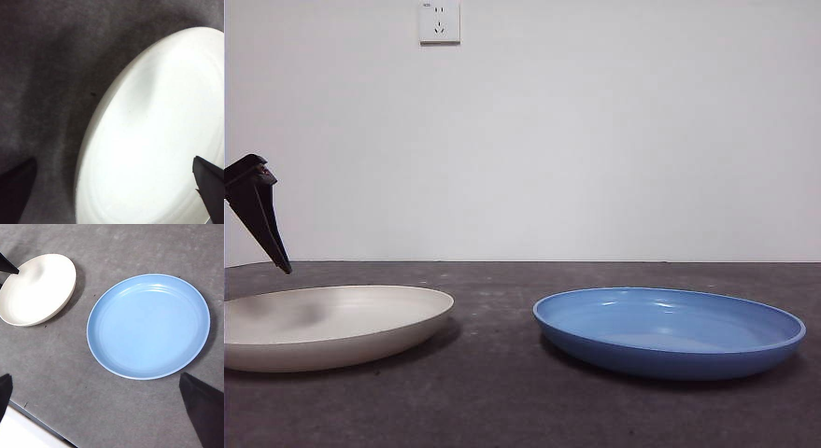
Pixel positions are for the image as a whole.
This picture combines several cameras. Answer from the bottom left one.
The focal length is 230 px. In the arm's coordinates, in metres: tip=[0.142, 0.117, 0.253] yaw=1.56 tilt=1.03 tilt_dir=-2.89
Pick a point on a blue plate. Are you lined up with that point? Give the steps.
Blue plate: at (149, 326)
Going straight down, the gripper lands at: (164, 443)
Gap right in the image ≈ 0.005 m, after correcting for the viewing angle (in raw pixels, the point is left of the landing spot)
Gap up in the image ≈ 0.175 m
Image right, in the arm's axes = (cos(yaw), sin(yaw)) = (cos(1.56), sin(1.56)) = (0.011, 1.000)
Image up, in the arm's axes = (-sin(yaw), cos(yaw)) = (-1.000, 0.011)
Move = gap right × image right + gap up × image up = 0.005 × (0.011, 1.000) + 0.175 × (-1.000, 0.011) = (-0.175, 0.007) m
Target = tip + move = (0.142, 0.117) + (-0.175, 0.007) = (-0.033, 0.124) m
Distance to move = √((-0.175)² + 0.007²) = 0.175 m
Lined up (within 0.02 m)? 0.175 ≥ 0.02, so no
